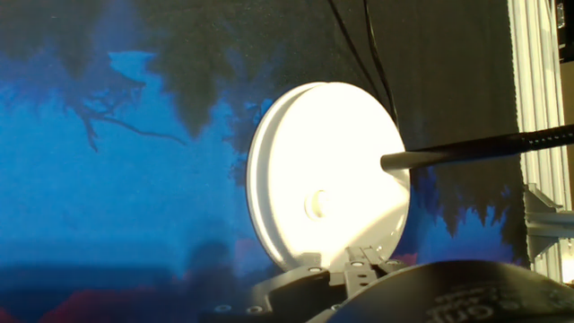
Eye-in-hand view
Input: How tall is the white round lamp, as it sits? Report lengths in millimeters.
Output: It stands 30 mm high.
